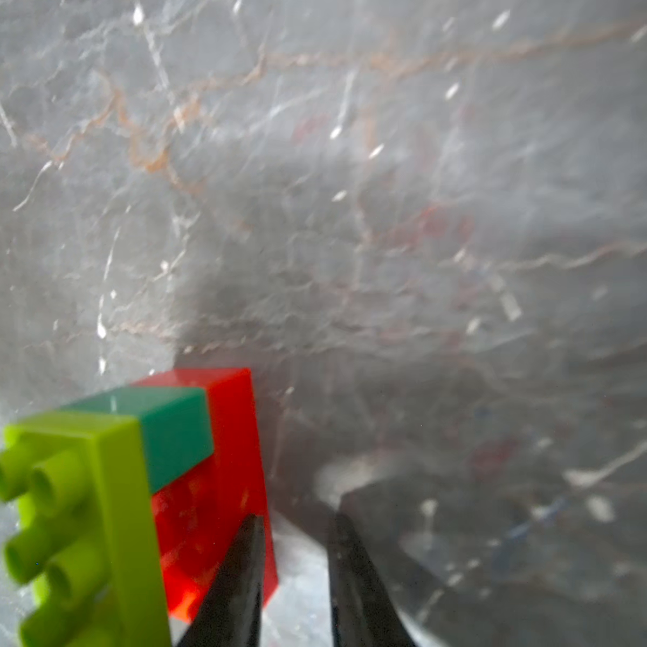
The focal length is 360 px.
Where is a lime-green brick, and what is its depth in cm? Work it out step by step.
Position in the image: (69, 466)
Edge pixels: (6, 543), (153, 522)
Size in the image = √((153 − 6)² + (543 − 522)²) = 148 px
True size ≈ 2.7 cm
Depth = focal length × true size ÷ size in the image = 360 × 2.7 ÷ 148 = 6.6 cm
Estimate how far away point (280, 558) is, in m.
0.11
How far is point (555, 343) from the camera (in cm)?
7.0
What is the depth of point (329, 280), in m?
0.09
